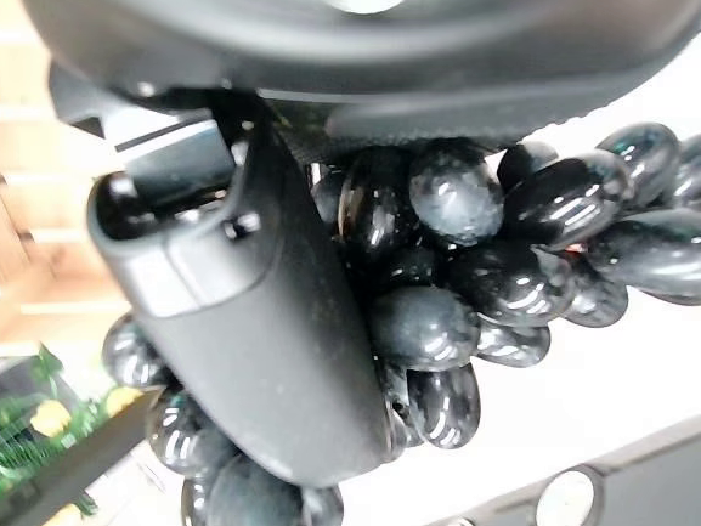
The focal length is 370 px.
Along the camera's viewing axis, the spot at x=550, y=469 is 77.7 centimetres out.
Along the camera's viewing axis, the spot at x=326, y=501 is 8.3 centimetres out.
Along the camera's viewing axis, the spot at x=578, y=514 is 69.7 centimetres out.
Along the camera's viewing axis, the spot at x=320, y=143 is 7.3 centimetres out.
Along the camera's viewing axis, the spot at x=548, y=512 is 77.2 centimetres out.
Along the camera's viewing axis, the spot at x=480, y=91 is 5.1 centimetres out.
